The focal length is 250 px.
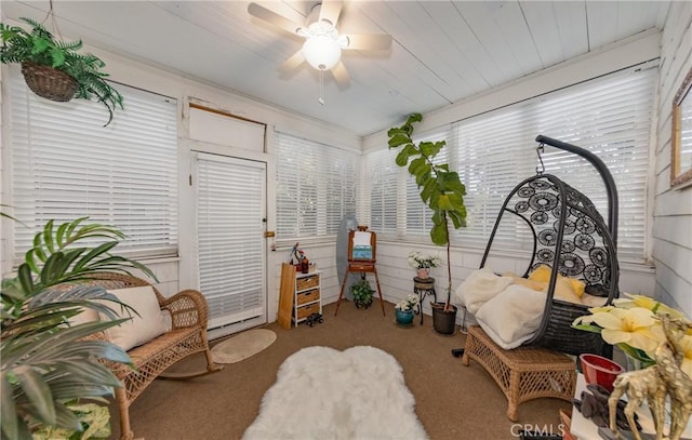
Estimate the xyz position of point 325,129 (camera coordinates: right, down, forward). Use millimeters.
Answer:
(-288, -1309, 3609)

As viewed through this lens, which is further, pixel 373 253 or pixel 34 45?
pixel 373 253

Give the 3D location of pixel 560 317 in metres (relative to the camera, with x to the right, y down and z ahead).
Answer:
(1.31, 0.59, 1.53)

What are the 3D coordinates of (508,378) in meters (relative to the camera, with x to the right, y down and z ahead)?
(1.08, 1.05, 1.66)

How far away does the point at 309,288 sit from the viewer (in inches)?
119

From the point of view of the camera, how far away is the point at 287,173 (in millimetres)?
3250

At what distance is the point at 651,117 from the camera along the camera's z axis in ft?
6.09

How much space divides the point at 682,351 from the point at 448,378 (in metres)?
1.58

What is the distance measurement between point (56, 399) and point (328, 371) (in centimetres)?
166

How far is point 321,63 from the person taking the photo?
159cm

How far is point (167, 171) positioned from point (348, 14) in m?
2.08

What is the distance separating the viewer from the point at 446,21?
1.74m

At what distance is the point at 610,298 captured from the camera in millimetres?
1484

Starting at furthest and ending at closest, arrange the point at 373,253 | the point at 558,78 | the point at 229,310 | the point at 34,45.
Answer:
the point at 373,253 → the point at 229,310 → the point at 558,78 → the point at 34,45

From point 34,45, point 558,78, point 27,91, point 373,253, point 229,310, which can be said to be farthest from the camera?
point 373,253

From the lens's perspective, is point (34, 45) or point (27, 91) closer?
point (34, 45)

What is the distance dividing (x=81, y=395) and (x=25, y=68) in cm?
203

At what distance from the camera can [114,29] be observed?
183 centimetres

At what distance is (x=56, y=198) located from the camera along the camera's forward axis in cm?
191

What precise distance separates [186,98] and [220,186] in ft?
2.92

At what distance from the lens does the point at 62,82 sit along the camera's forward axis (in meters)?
1.60

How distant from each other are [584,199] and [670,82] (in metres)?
0.81

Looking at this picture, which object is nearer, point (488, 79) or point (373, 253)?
point (488, 79)
